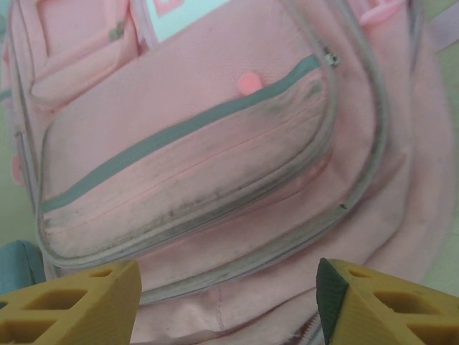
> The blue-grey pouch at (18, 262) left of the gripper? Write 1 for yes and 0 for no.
1
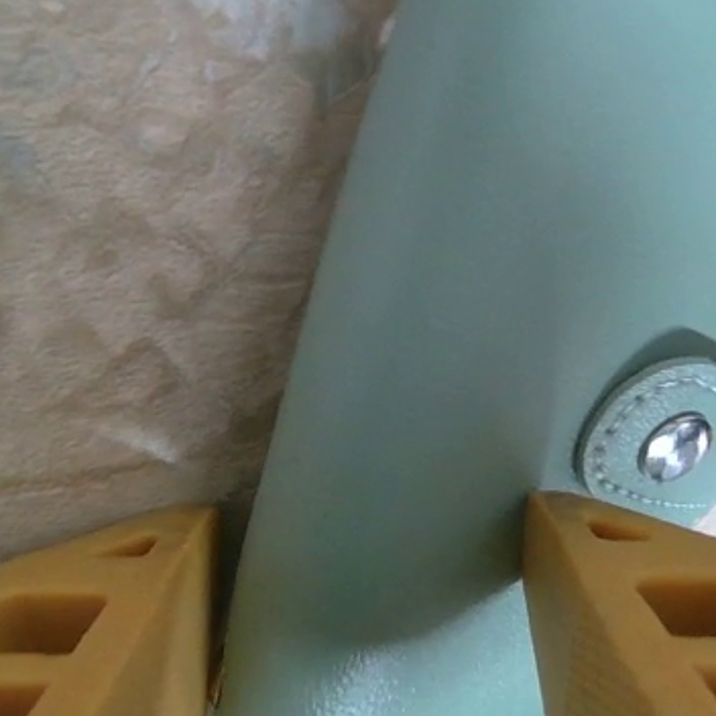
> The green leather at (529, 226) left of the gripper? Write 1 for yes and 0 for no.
0
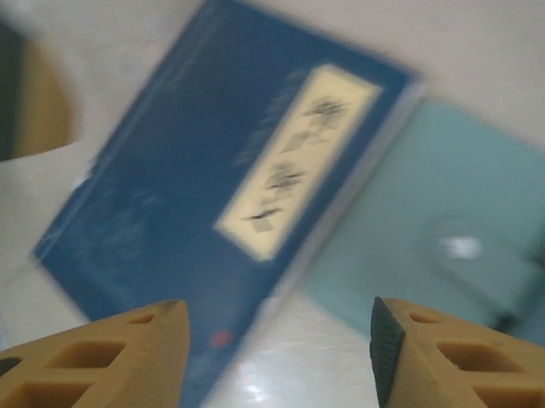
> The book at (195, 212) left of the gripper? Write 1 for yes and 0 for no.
1
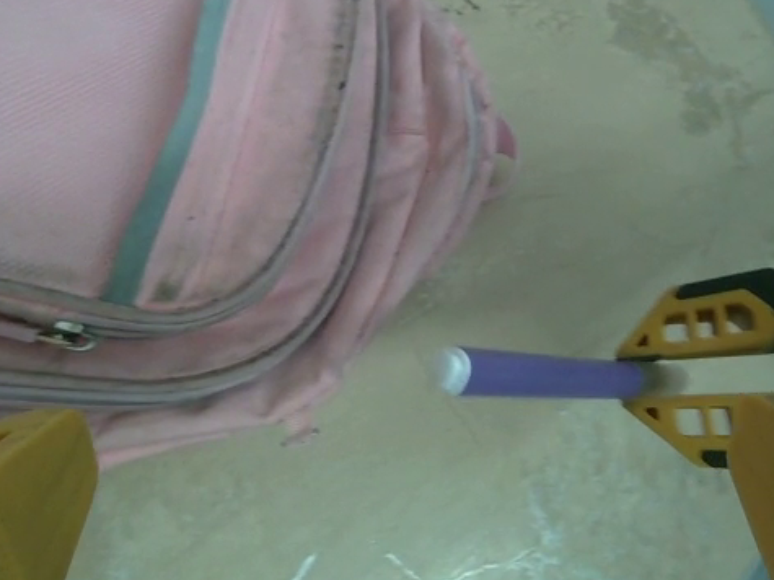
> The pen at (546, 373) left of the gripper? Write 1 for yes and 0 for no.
0
